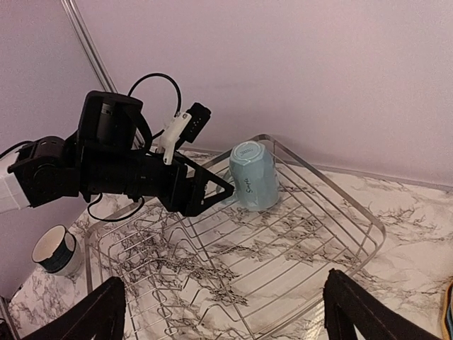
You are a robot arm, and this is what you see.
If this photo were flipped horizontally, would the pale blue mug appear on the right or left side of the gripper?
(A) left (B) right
(A) left
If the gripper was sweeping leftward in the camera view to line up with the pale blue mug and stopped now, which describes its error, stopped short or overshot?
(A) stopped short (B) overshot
(B) overshot
